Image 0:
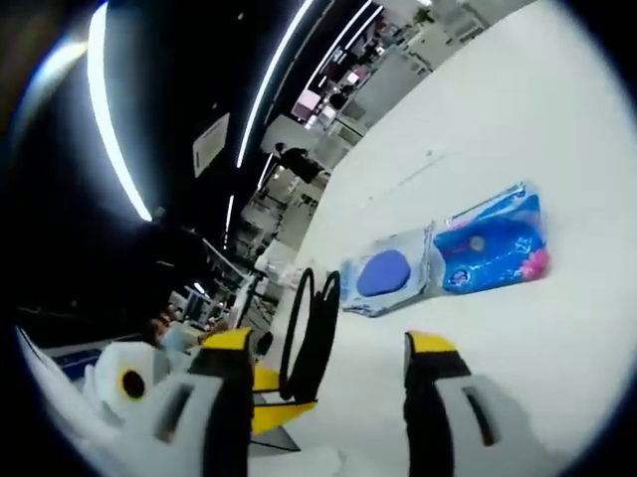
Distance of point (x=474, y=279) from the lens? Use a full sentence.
The distance between the camera and point (x=474, y=279) comes out to 17.7cm.

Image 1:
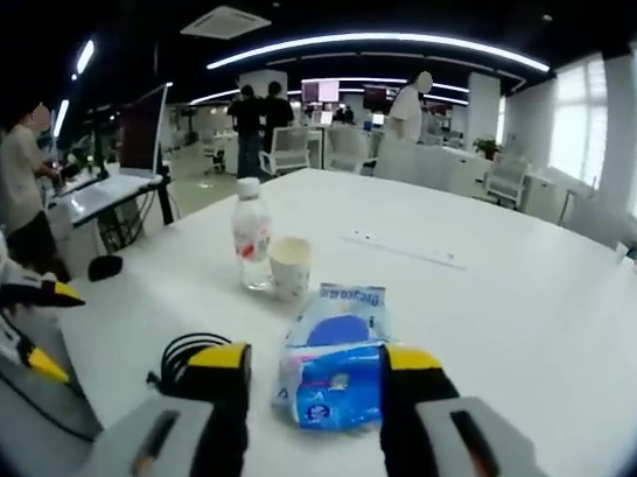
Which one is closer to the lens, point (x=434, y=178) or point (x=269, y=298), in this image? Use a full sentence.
The nearer to the camera, of point (x=434, y=178) and point (x=269, y=298), is point (x=269, y=298).

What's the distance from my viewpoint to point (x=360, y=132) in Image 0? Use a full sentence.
Relative to the camera, point (x=360, y=132) in Image 0 sits at a depth of 347.5cm.

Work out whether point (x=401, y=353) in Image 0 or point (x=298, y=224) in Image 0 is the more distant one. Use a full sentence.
Of point (x=401, y=353) in Image 0 and point (x=298, y=224) in Image 0, the one sitting further away is point (x=298, y=224) in Image 0.

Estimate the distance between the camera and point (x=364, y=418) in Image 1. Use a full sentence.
Point (x=364, y=418) in Image 1 lies at roughly 18.0cm from the camera.

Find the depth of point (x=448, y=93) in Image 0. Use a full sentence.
The z-distance from the camera to point (x=448, y=93) in Image 0 is 39.0cm.

